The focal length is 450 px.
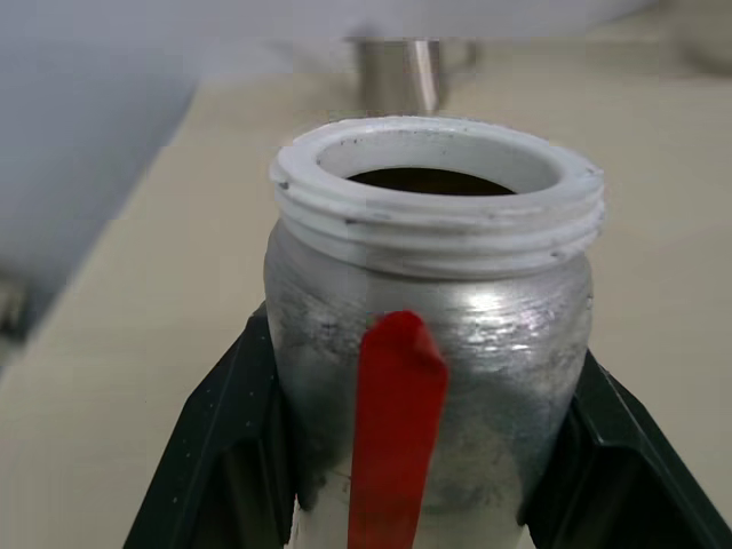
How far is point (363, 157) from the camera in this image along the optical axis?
2.73 inches

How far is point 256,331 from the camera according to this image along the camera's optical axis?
72mm

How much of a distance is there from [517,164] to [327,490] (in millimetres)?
56

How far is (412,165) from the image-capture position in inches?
2.85

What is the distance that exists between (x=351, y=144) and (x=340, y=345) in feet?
0.101

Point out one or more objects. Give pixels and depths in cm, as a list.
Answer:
- jar (434,309): 5.3 cm

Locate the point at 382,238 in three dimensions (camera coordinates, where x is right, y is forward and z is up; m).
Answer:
(0.002, 0.052, 0.004)

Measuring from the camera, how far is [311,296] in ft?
0.185

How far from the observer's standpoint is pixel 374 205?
5.1cm

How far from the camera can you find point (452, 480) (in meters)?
0.059

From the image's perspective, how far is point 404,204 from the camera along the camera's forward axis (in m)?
0.051

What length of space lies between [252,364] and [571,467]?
0.047 m

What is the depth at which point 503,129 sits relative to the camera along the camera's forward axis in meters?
0.070

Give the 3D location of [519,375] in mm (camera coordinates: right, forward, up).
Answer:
(18, 54, -12)
